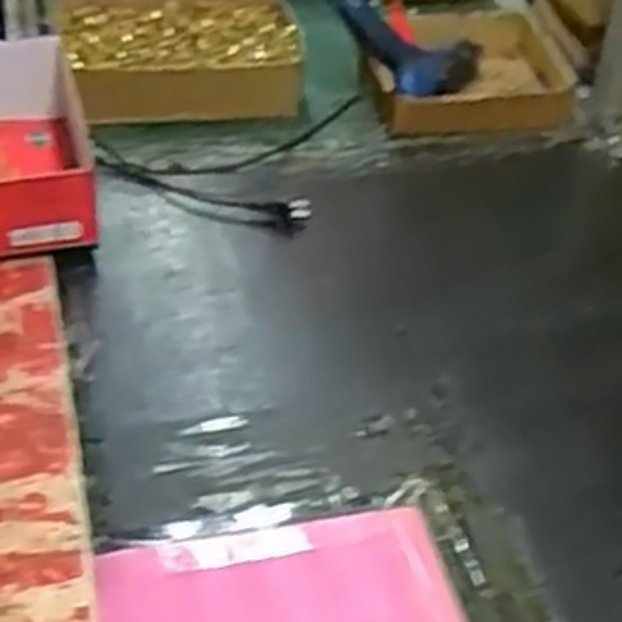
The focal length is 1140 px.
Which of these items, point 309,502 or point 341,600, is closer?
point 341,600

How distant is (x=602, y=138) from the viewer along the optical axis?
4.510 ft

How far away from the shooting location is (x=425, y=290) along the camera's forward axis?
1135mm

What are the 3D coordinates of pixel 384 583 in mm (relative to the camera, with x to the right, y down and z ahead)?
(54, 201, 821)

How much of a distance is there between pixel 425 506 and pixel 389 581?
0.309ft

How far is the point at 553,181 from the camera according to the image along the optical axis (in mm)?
1294

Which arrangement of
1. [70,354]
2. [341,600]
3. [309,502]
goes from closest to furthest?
[341,600] → [309,502] → [70,354]

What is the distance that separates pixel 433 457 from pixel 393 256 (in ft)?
0.945

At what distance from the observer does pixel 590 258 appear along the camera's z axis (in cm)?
119.4

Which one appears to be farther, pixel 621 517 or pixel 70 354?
pixel 70 354

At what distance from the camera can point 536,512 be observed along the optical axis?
89.8 cm

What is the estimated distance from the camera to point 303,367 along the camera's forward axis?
103.8cm

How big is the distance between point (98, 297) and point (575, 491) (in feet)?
1.588

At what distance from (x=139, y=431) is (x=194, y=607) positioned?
0.652 ft

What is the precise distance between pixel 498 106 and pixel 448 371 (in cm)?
45.4

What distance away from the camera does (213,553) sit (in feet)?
2.786

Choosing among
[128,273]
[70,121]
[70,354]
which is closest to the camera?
[70,354]

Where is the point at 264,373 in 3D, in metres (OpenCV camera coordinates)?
(-0.042, 0.056, 1.024)

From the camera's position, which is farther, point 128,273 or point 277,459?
point 128,273

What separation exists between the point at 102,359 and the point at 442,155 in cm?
52.1

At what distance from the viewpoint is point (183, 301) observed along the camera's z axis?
43.20 inches

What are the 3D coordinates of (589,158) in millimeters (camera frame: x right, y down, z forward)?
(323, -175, 1345)

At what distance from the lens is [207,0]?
1.514 metres
